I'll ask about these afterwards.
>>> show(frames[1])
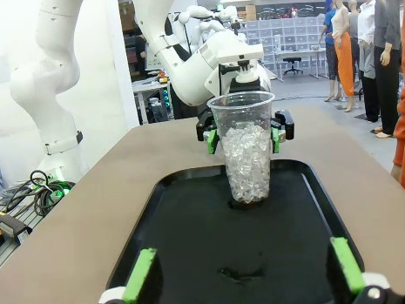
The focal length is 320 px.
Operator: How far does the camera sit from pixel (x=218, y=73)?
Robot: 0.5m.
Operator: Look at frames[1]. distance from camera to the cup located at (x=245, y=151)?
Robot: Close to 0.4m.
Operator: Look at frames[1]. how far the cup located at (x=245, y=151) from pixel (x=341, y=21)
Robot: That's roughly 4.0m.
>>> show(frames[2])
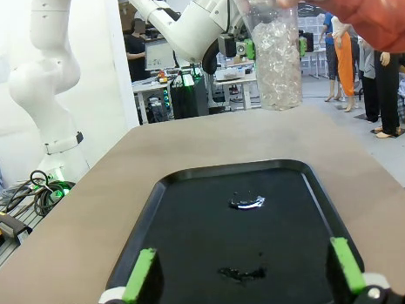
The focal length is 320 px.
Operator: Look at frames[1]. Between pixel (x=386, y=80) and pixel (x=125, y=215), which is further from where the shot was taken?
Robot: It would be pixel (x=386, y=80).
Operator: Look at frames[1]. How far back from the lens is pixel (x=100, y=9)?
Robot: I'd say 1.7m.
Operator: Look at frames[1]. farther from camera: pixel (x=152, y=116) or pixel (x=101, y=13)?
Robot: I'd go with pixel (x=152, y=116).
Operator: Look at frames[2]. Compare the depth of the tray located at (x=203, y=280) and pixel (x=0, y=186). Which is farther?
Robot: I'd go with pixel (x=0, y=186).
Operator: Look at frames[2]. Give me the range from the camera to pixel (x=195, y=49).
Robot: It's about 0.6m away.
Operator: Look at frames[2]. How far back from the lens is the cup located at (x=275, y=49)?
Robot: The camera is 0.3m from the cup located at (x=275, y=49).
